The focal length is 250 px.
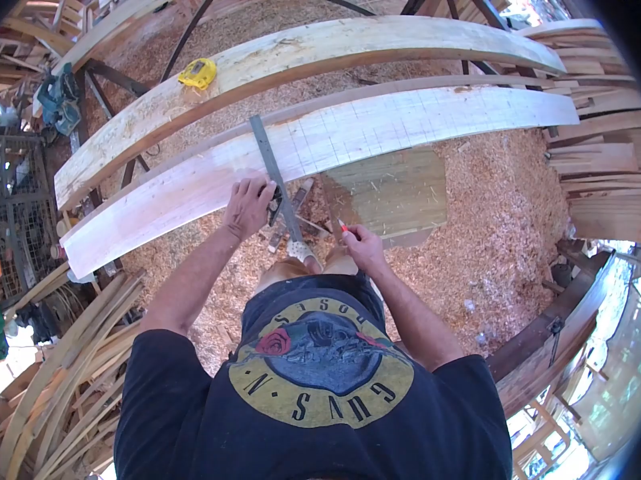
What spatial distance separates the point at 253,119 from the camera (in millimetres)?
488

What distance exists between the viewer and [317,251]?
141.1cm

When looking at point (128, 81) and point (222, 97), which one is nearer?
point (222, 97)

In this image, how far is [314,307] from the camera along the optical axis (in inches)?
14.39

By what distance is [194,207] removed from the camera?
1.686ft

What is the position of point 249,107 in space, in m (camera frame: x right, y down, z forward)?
(-0.380, -0.758, 1.210)

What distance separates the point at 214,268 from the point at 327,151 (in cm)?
33.8

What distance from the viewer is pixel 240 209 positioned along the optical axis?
476 millimetres

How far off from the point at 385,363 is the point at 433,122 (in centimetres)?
54.7

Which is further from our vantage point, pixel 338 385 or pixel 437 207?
pixel 437 207

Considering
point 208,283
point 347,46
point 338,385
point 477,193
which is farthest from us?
point 477,193

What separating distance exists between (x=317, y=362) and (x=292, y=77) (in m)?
0.592

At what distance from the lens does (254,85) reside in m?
0.476

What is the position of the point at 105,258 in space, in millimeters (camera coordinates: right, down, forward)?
(-606, 44, 500)

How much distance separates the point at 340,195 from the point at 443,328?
1.580ft

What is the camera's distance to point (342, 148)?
0.519m

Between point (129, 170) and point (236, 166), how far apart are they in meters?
0.720

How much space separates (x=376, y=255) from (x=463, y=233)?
113.5 centimetres

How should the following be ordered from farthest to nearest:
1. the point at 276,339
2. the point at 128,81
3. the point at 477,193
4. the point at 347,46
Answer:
the point at 477,193
the point at 128,81
the point at 347,46
the point at 276,339

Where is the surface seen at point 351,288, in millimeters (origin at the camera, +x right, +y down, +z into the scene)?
(77, 116, 586)

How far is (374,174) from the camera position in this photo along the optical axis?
2.408 ft

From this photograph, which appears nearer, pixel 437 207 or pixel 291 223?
pixel 291 223

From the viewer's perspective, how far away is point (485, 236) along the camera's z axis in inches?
52.59
